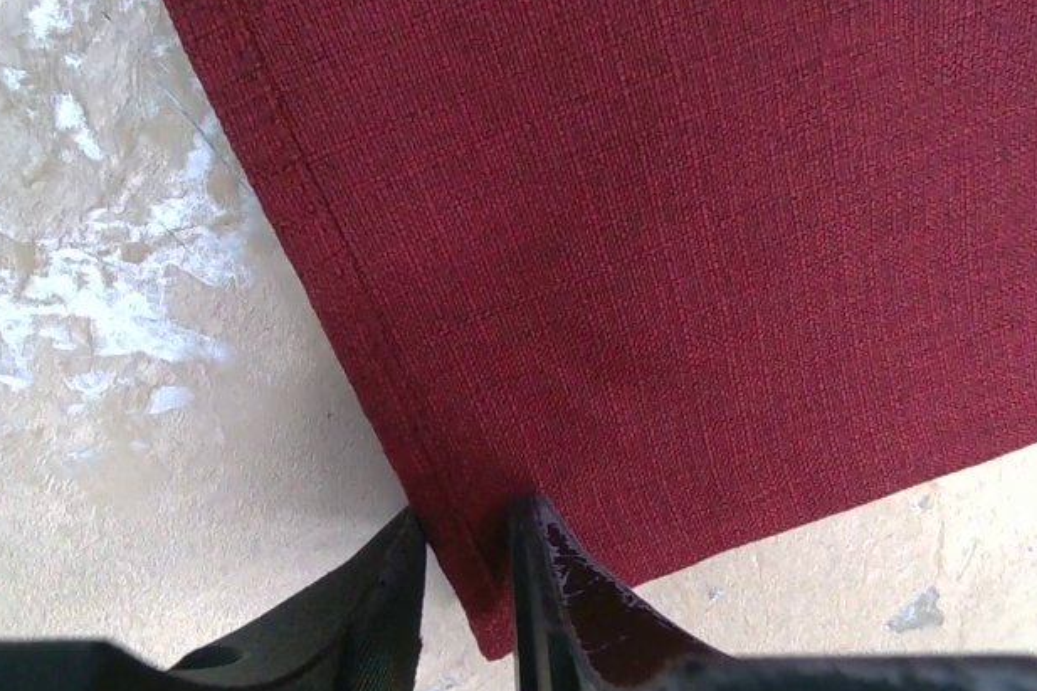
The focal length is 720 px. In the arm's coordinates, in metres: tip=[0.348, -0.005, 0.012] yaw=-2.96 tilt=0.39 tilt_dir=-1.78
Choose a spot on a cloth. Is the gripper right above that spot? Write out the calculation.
Cloth: at (748, 242)
Where the gripper would land: (477, 513)
Offset right in the image ≈ 0.053 m
Offset up in the image ≈ 0.054 m
Image right, in the arm's axes = (cos(yaw), sin(yaw)) = (cos(-2.96), sin(-2.96)) = (-0.984, -0.181)
Image up, in the arm's axes = (-sin(yaw), cos(yaw)) = (0.181, -0.984)
Move = offset right × image right + offset up × image up = 0.053 × (-0.984, -0.181) + 0.054 × (0.181, -0.984) = (-0.042, -0.063) m
Target = tip + move = (0.348, -0.005) + (-0.042, -0.063) = (0.306, -0.068) m
Distance to move = √((-0.042)² + (-0.063)²) = 0.076 m
Lined up (within 0.02 m)? 0.076 ≥ 0.02, so no
